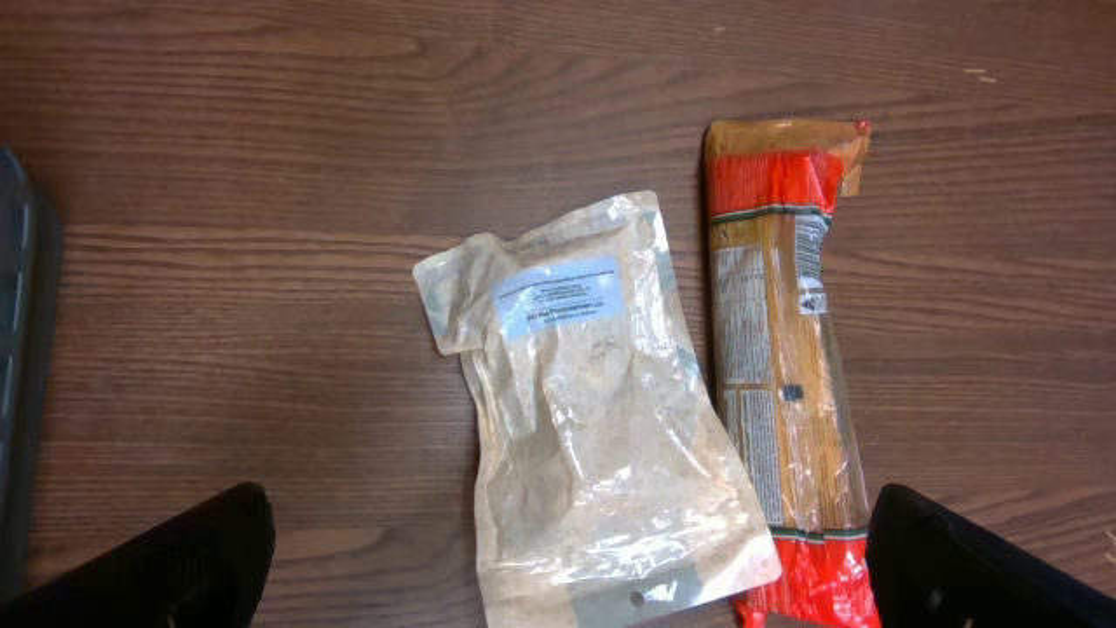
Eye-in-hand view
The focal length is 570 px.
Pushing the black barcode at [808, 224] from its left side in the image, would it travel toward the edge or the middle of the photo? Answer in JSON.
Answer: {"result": "the edge"}
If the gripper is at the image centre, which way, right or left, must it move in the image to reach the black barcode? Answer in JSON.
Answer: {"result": "right"}
